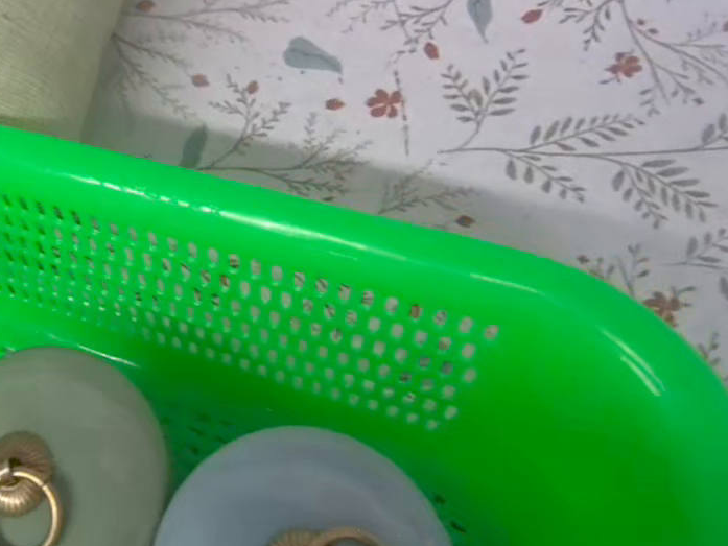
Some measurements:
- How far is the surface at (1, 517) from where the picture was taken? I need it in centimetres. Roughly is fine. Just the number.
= 17
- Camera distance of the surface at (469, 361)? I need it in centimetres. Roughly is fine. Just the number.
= 24
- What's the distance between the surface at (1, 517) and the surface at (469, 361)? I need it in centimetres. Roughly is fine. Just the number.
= 15
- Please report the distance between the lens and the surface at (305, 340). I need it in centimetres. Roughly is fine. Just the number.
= 25
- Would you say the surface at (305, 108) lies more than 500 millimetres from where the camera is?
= Nope.
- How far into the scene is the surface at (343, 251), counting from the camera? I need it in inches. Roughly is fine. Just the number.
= 9
